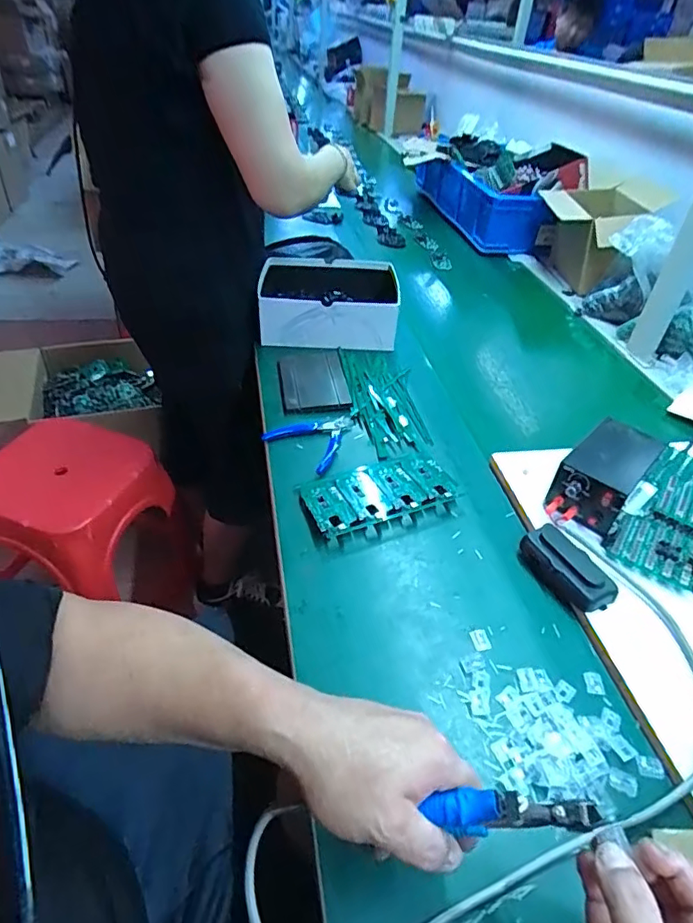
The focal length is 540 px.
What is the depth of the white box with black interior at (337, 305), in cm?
101.9
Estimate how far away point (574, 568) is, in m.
0.574
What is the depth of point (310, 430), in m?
0.758
